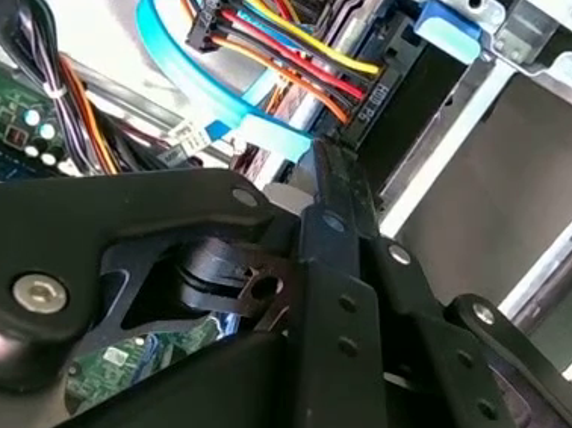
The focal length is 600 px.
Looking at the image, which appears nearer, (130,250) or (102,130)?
(130,250)

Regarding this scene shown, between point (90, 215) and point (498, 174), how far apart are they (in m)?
0.210

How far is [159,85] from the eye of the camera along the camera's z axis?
0.316 m

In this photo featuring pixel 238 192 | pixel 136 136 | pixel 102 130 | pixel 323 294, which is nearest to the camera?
pixel 323 294

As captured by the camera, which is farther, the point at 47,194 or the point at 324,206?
the point at 324,206

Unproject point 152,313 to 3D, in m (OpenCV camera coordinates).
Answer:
(-0.025, 0.018, 0.110)

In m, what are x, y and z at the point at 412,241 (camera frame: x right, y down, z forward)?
(0.066, 0.014, 0.314)

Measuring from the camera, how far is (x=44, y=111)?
303mm

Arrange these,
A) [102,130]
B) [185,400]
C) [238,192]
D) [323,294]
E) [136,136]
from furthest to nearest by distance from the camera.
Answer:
[136,136], [102,130], [238,192], [323,294], [185,400]

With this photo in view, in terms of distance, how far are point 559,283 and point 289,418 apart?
0.122 metres

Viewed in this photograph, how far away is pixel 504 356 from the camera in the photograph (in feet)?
0.350

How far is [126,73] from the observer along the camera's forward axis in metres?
0.313

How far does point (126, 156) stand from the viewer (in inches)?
10.24

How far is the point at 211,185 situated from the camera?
4.34 inches

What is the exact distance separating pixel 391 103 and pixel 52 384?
0.394 feet

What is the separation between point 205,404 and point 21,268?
28mm

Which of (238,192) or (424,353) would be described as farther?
(238,192)

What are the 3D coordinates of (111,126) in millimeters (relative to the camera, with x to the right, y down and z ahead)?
(-75, -38, 259)

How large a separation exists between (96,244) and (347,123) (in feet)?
0.296

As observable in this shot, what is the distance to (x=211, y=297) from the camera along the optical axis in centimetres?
11.4

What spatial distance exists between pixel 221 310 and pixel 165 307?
1.1 cm

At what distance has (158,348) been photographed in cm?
34.9

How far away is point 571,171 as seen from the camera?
0.205 meters
